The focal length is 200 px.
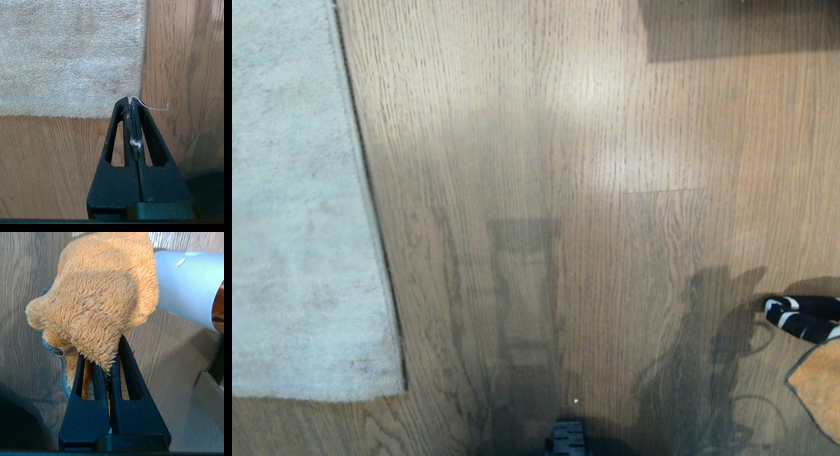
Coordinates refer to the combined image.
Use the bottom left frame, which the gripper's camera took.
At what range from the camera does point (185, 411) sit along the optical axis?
1.832ft

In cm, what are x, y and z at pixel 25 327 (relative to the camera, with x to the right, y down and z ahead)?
(-18.7, -3.6, 40.6)

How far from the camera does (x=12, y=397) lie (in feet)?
1.583

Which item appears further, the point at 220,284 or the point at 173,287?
the point at 173,287

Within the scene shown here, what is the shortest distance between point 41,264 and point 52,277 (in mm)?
31

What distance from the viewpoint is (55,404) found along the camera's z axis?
504 millimetres

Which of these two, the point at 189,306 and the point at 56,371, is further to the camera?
the point at 56,371

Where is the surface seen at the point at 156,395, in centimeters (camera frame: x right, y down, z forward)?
(11.0, 13.0, 52.1)

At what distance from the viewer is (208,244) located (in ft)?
1.234

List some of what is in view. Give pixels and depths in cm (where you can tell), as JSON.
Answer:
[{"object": "white link", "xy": [186, 285], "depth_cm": 21.4}, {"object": "cloth", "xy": [99, 297]}]

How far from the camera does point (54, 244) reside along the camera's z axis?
345mm

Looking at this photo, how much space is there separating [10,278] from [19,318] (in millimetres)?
81

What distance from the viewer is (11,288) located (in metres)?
0.369

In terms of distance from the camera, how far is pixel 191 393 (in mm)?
531

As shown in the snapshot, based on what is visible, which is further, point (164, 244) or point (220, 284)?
point (164, 244)

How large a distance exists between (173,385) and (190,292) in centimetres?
34.6

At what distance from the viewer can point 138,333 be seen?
1.437 feet

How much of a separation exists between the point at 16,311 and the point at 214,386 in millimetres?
447
